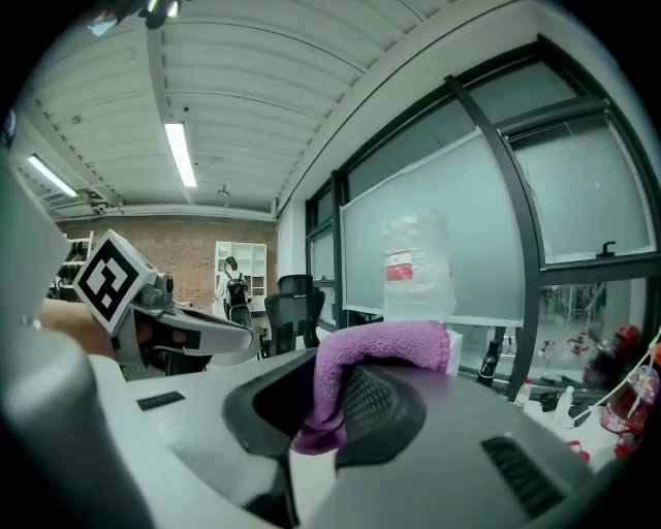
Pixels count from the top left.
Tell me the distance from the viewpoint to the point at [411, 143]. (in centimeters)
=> 109.9 centimeters
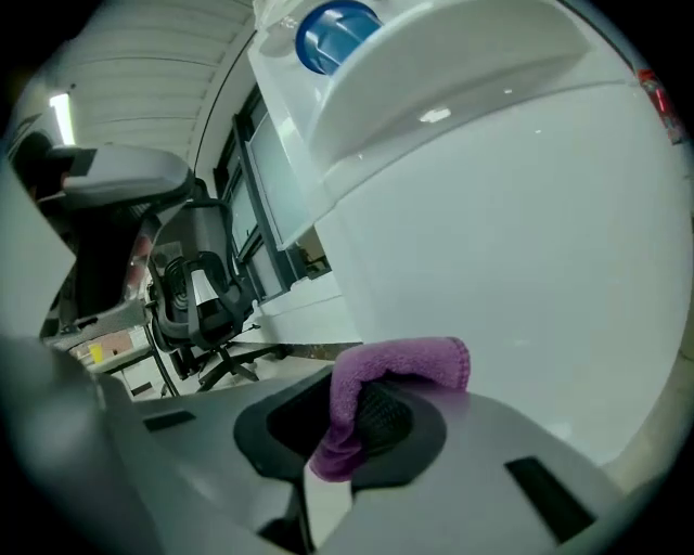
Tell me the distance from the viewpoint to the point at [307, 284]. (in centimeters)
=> 66.2 centimeters
